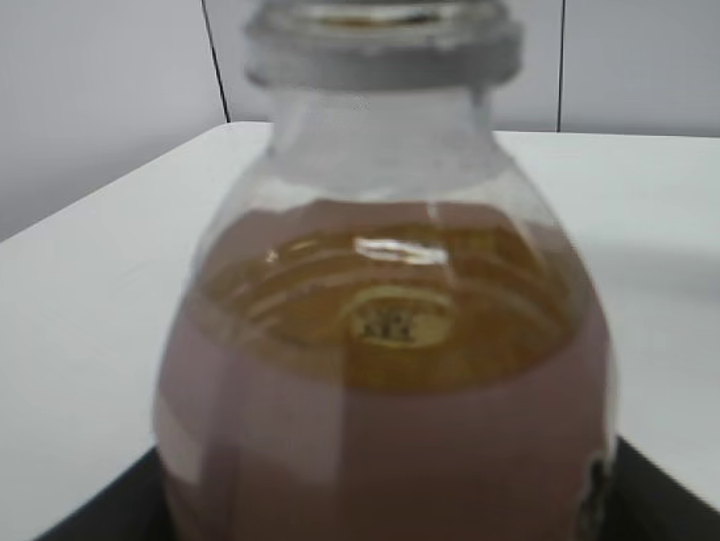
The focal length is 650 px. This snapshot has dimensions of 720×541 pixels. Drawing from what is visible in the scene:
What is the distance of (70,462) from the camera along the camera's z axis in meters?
0.302

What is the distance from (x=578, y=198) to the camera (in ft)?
1.552

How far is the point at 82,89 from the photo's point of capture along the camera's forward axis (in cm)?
61.8

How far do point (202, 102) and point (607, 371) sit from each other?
1.903ft

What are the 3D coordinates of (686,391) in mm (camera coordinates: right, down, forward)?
(148, 55, 295)

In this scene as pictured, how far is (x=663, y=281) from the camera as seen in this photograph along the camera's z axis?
14.62 inches

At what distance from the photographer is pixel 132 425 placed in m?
0.319

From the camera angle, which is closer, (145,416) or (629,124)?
(145,416)

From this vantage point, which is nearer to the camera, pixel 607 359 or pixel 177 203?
pixel 607 359

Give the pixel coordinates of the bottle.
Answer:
(384, 401)

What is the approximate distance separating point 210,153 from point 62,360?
0.324 meters

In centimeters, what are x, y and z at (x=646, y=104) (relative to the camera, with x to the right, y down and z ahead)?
(25.2, -14.5, 56.7)

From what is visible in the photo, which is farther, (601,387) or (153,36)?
(153,36)

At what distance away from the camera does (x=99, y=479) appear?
29.1cm

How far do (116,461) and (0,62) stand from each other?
408 millimetres

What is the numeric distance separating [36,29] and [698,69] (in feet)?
1.851

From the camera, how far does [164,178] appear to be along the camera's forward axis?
0.605 meters

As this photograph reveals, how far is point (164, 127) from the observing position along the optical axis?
2.320 feet
